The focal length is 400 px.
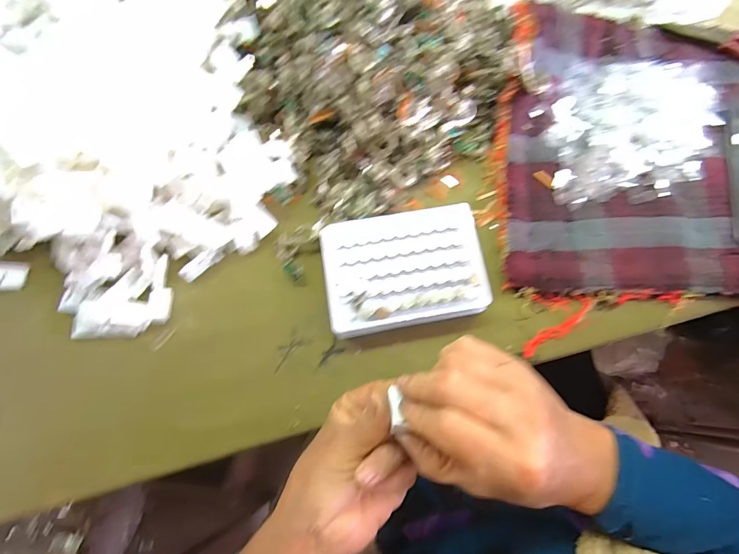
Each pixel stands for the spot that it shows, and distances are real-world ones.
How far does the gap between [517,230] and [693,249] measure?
6.25 inches

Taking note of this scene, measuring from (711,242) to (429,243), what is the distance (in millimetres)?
254

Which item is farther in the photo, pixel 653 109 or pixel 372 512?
pixel 653 109

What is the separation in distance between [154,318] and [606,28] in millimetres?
525

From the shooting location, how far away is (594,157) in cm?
36.1

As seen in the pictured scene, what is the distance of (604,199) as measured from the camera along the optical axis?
354 mm

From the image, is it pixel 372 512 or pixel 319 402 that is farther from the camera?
pixel 319 402

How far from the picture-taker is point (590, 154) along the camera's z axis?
0.363 m

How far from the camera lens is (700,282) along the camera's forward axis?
1.086ft

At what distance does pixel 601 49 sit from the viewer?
0.396 m

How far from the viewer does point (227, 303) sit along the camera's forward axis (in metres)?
0.373

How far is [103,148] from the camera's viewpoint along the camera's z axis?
34.2 centimetres

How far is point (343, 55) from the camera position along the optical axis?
34.2 cm

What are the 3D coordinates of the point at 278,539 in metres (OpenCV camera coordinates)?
(-0.055, 0.162, 0.258)

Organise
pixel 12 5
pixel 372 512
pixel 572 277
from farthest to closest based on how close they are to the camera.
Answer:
1. pixel 12 5
2. pixel 572 277
3. pixel 372 512

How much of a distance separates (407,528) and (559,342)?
21.3 cm

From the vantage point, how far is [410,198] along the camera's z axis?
1.265ft

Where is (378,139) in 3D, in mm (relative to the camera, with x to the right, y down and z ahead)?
(10, -127, 369)

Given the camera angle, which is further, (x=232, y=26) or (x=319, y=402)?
(x=232, y=26)

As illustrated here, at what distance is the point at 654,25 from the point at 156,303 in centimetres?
57.6

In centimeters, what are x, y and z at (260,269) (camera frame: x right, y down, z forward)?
(-9.7, -0.7, 37.6)

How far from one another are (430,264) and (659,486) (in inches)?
8.40

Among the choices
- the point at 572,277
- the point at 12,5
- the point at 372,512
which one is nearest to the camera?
the point at 372,512
